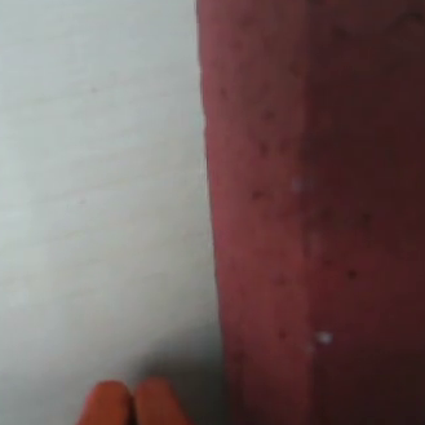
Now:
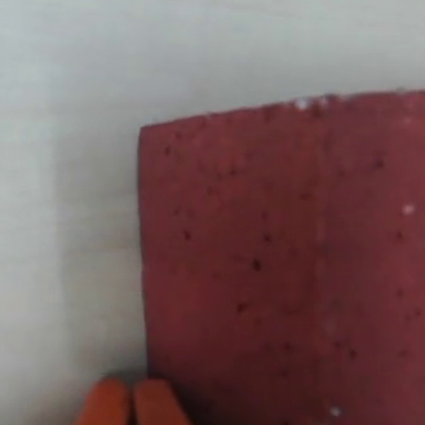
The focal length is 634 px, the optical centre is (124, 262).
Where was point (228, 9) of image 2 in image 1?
out of view
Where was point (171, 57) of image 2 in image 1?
out of view
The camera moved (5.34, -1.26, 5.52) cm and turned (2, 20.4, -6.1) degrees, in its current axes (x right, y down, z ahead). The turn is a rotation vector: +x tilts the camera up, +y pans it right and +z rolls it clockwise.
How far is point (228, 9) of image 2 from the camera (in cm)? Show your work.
In image 1: out of view, so can't triangulate
Depth: about 12.8 cm
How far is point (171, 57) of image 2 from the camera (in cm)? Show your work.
In image 1: out of view, so can't triangulate
Depth: about 12.3 cm
